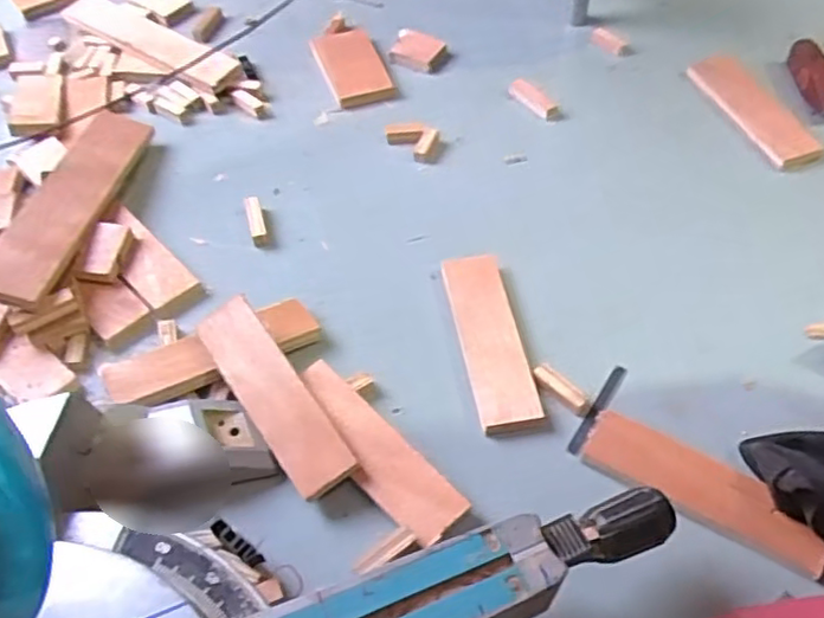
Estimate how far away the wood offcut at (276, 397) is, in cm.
59.5
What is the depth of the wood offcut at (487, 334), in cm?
65.9
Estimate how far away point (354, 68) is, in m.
0.902
